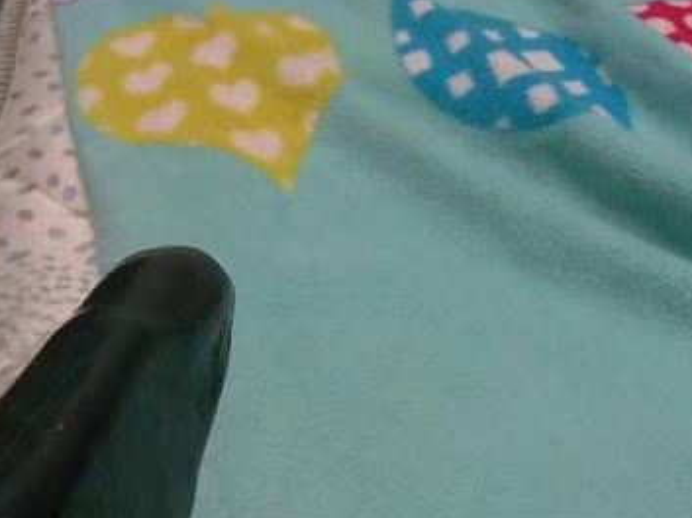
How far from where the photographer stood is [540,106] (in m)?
0.319

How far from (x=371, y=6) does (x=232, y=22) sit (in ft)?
0.226

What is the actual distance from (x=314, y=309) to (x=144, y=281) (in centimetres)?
17.9

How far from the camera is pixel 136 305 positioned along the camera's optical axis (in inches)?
3.36

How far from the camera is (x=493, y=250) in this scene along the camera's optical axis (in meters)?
0.289

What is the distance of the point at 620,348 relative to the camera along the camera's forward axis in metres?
0.260

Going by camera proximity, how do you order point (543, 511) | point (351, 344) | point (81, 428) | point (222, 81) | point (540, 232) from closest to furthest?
1. point (81, 428)
2. point (543, 511)
3. point (351, 344)
4. point (540, 232)
5. point (222, 81)

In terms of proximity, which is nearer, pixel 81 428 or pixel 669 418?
pixel 81 428

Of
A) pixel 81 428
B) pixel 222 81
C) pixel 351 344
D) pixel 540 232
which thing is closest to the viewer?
pixel 81 428

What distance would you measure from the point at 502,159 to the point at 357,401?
127mm

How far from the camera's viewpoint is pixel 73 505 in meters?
0.063

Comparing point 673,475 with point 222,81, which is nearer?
point 673,475

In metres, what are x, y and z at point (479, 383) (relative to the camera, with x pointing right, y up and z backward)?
(0.043, -0.039, -0.251)

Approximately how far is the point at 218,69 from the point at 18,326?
14.0 centimetres

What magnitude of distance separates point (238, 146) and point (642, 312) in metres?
0.168

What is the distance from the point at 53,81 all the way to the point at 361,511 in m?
0.248

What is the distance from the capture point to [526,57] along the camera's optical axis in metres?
0.396

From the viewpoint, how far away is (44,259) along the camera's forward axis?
0.298 m

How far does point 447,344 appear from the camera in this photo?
261mm

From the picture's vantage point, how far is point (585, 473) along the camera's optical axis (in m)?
0.229

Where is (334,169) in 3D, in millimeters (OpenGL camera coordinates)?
(-4, 35, -315)

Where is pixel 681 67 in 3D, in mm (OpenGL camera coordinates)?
(153, 88, -347)

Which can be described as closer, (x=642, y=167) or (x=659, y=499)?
(x=659, y=499)
